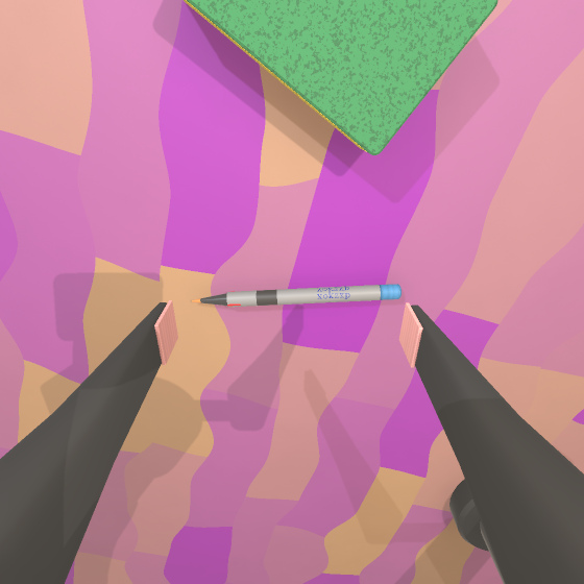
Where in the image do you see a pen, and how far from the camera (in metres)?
(305,295), 0.223 metres

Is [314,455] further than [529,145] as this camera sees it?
Yes

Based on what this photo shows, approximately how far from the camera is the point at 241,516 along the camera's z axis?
12.94 inches

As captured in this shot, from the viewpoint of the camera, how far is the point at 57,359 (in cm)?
25.5

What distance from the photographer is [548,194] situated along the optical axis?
205 mm

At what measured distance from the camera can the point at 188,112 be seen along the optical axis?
188 millimetres

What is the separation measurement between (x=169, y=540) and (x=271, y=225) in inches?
12.41

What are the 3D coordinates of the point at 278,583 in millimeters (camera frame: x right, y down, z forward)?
(-13, 294, 375)

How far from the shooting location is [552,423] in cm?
28.0

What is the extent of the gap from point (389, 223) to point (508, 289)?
0.292ft

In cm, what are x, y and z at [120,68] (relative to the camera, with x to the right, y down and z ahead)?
(-8.3, -10.8, 18.0)

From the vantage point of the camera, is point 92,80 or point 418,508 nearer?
point 92,80

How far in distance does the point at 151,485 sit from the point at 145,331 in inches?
10.26

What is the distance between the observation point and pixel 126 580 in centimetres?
37.3

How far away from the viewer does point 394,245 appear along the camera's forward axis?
21.9 centimetres

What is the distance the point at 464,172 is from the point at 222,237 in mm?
138

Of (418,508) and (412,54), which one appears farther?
(418,508)

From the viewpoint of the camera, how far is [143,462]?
299mm
